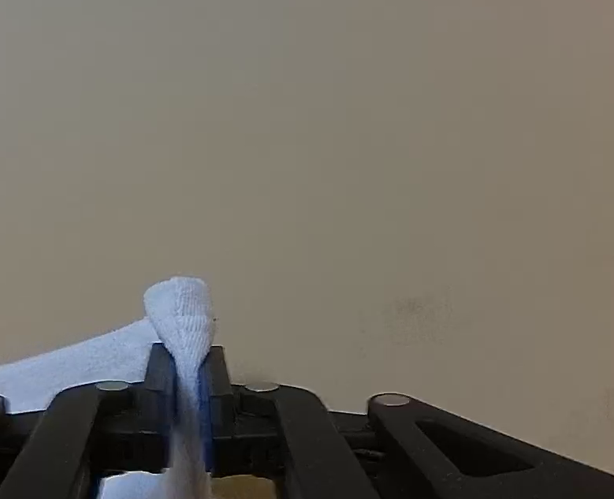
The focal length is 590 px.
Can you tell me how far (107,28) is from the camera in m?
0.375

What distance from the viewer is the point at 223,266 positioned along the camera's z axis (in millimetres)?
243

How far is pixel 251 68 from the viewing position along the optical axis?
0.319 metres

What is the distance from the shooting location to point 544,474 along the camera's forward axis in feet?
0.232

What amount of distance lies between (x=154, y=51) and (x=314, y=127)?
135 millimetres

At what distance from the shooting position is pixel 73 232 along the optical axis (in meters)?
0.269

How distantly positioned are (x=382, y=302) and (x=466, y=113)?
0.108m

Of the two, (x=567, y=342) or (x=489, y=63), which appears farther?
(x=489, y=63)

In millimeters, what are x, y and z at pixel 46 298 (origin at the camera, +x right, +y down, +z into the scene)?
(-116, 23, 248)

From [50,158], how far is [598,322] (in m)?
0.283

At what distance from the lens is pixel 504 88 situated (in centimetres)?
27.7

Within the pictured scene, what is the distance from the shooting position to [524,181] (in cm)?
24.3

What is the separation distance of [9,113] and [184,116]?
0.132 meters

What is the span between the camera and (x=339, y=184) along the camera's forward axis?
25.9 cm

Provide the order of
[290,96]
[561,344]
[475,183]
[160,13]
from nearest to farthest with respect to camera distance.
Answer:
[561,344], [475,183], [290,96], [160,13]

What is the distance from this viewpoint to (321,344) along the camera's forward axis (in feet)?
0.709

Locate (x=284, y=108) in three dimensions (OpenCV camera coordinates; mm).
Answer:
(-10, -71, 294)

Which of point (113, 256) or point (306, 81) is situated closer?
point (113, 256)

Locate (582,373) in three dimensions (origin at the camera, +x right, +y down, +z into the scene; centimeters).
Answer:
(10.0, 4.4, 19.2)

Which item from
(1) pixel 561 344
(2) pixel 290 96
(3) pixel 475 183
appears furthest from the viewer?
(2) pixel 290 96

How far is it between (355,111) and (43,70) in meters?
0.223

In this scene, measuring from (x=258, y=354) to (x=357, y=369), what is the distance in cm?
3.7

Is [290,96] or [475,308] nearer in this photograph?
[475,308]
